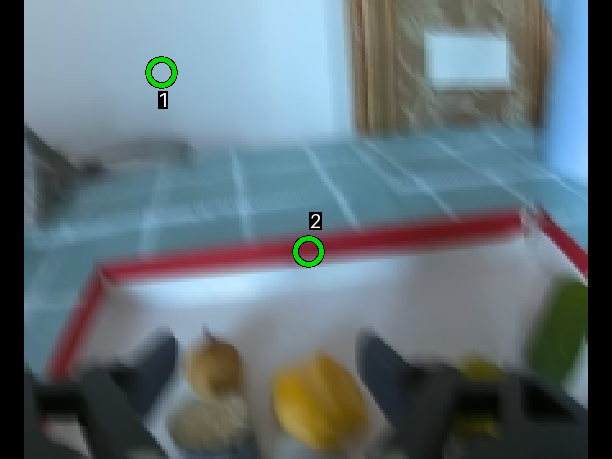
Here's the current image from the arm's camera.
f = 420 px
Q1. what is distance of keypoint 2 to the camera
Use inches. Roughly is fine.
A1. 11 inches

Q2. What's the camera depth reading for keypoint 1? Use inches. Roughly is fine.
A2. 24 inches

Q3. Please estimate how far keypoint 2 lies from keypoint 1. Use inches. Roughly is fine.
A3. 19 inches

